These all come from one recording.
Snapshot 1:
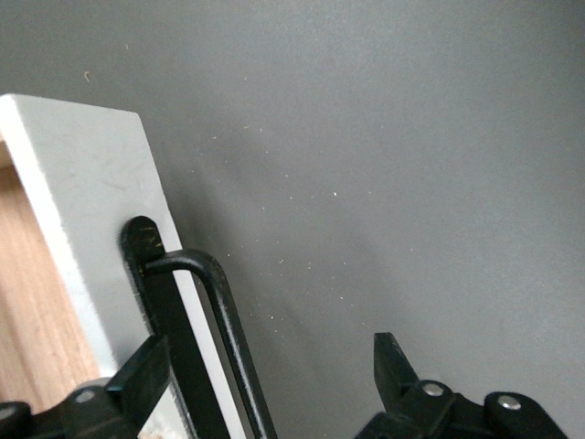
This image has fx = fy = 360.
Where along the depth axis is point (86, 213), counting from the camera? Point (86, 213) sits about 0.149 m away.
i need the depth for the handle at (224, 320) Estimated at 0.147 m.
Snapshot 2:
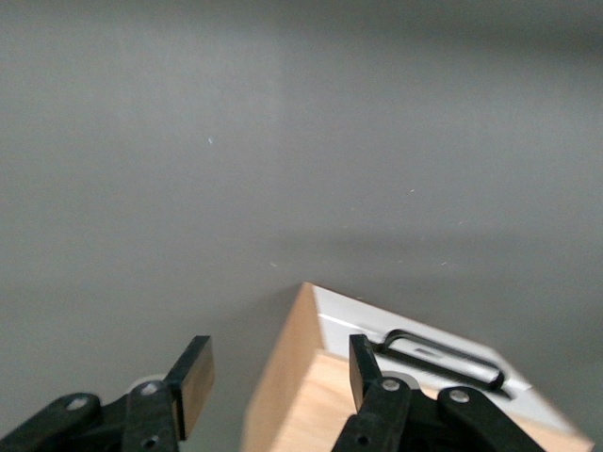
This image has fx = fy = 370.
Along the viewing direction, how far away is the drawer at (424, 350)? Close to 0.435 m.
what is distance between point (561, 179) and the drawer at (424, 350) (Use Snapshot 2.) Somewhere around 0.368 m.
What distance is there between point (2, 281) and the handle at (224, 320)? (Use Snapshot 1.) That's roughly 0.205 m.
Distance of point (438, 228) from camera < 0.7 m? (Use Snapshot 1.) Yes.
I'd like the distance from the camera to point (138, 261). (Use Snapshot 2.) 0.552 m from the camera.
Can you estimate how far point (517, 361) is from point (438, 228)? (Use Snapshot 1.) It's about 0.149 m.
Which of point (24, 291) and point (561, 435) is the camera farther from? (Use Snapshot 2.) Point (24, 291), by depth.
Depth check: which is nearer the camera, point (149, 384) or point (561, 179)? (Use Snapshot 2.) That would be point (149, 384).
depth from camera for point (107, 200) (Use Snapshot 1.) Its depth is about 0.162 m.
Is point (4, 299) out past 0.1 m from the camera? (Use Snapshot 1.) Yes.
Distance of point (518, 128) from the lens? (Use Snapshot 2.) About 0.547 m from the camera.
